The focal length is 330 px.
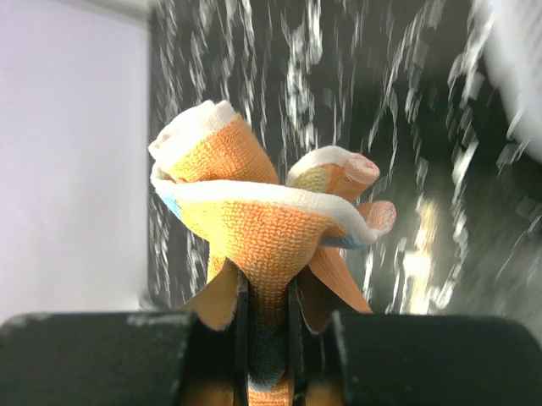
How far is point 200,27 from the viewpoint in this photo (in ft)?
2.032

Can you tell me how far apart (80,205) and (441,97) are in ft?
2.550

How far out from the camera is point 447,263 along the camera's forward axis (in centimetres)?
31.5

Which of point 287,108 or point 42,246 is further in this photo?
point 42,246

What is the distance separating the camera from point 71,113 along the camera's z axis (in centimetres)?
73.6

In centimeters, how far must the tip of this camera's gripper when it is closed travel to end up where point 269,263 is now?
4.9

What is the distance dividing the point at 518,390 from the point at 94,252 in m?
0.914

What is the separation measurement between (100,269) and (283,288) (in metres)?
0.856

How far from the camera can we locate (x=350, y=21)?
381 millimetres

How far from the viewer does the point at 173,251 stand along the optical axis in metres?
0.745

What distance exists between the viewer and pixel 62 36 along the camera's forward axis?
0.703 metres

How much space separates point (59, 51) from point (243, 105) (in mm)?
476

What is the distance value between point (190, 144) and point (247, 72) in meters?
0.459

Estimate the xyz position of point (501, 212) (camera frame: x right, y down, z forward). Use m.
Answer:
(0.195, 0.005, 0.281)

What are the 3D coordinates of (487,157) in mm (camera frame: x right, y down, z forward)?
(186, -43, 287)

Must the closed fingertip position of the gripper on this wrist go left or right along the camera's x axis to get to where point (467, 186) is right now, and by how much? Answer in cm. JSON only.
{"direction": "right", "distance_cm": 17.7}

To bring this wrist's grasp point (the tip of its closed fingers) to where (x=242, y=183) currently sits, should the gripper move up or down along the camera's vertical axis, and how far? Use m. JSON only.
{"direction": "up", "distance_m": 0.026}

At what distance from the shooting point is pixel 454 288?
312 mm

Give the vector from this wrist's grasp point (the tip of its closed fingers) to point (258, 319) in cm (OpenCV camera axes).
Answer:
(-0.3, 1.7, -4.3)

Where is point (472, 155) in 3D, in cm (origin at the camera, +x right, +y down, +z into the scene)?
(17.8, -4.6, 29.6)

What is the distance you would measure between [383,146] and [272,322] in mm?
297

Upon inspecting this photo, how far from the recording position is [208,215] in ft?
0.341

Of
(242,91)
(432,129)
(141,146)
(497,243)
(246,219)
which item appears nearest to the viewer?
(246,219)

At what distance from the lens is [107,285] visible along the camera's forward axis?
84.5cm

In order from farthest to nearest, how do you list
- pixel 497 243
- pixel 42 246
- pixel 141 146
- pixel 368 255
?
pixel 141 146
pixel 42 246
pixel 368 255
pixel 497 243

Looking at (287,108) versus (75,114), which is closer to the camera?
(287,108)

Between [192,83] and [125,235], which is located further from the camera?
[125,235]
